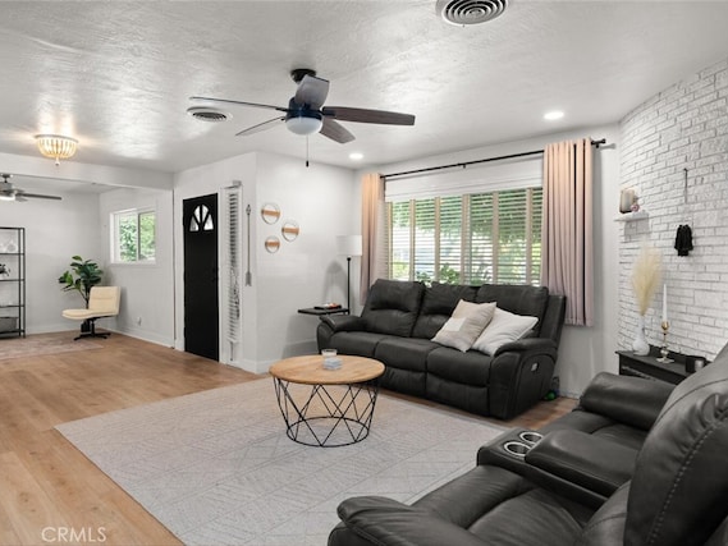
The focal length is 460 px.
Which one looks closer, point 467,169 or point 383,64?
point 383,64

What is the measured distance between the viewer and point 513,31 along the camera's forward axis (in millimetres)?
2463

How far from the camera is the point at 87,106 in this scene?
351cm

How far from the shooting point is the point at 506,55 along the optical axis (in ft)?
9.00

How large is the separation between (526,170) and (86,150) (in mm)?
4688

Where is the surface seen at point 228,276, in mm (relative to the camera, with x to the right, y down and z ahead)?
(-1664, 47, 5605)

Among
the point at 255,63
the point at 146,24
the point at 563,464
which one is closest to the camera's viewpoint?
the point at 563,464

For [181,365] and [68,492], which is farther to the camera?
[181,365]

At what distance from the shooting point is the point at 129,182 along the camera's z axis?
239 inches

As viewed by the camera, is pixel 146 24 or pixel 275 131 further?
pixel 275 131

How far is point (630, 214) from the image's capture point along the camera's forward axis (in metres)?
3.79

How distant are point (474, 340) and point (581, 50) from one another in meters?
2.38

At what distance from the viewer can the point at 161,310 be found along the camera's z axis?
269 inches

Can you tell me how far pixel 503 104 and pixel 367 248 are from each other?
266cm

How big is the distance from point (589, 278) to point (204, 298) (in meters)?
4.48

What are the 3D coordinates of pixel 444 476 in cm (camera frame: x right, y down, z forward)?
(48, 121, 276)

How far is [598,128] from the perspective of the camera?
4279 millimetres

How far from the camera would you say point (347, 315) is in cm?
523

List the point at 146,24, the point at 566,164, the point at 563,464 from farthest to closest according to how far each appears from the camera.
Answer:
the point at 566,164
the point at 146,24
the point at 563,464

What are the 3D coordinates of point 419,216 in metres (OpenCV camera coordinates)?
(0.66, -0.68, 5.58)

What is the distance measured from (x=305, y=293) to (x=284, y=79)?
10.1 feet

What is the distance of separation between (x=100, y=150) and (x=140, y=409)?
9.56 ft

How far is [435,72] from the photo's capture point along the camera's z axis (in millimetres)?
2959
